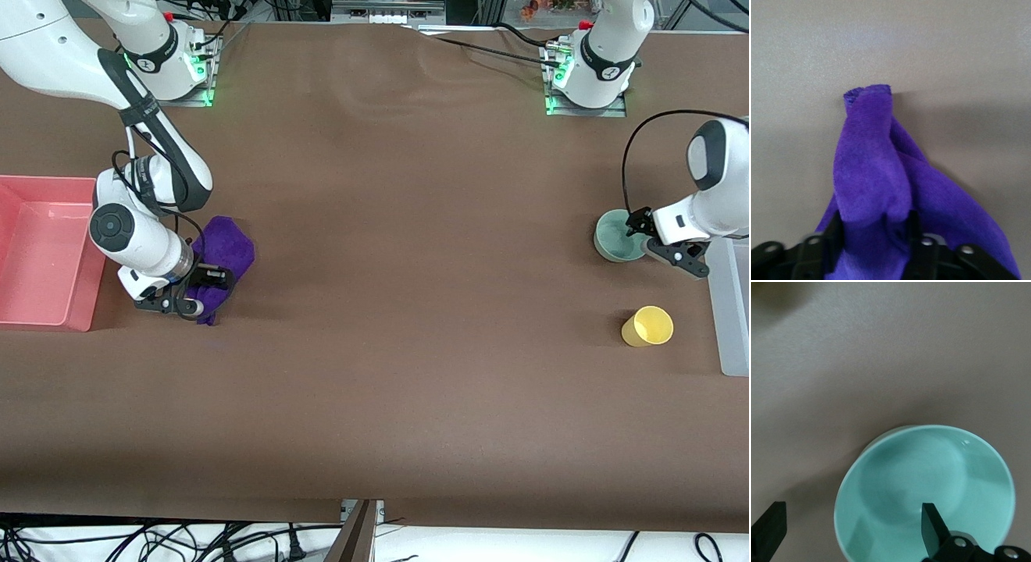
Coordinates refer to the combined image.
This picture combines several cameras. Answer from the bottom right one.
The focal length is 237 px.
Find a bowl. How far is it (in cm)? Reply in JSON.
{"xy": [928, 477], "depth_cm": 19.7}
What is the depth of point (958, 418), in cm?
18.8
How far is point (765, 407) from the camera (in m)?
0.172
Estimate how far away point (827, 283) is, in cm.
15.8
